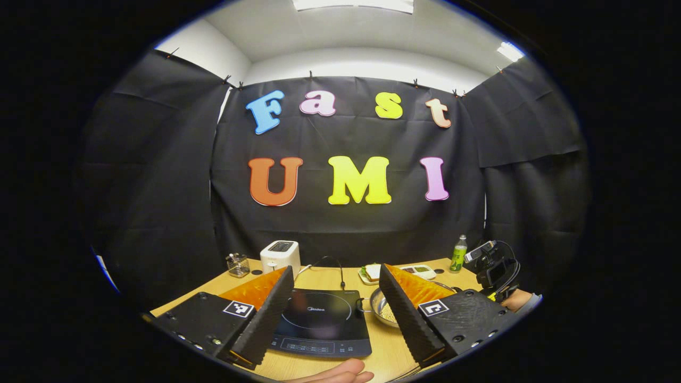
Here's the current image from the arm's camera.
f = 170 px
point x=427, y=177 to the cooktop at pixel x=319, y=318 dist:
919 mm.
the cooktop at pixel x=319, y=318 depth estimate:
332 mm.
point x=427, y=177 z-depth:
877 mm.
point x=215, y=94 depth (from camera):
769 mm.
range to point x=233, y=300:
70 mm.
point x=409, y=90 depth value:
964 mm.
